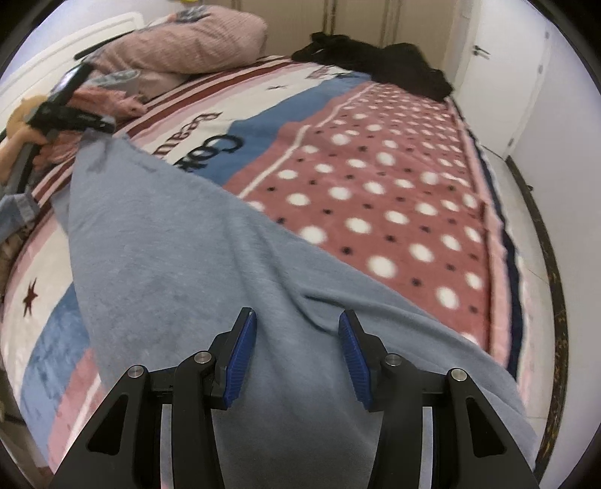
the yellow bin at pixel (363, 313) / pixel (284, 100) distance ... Not in the image
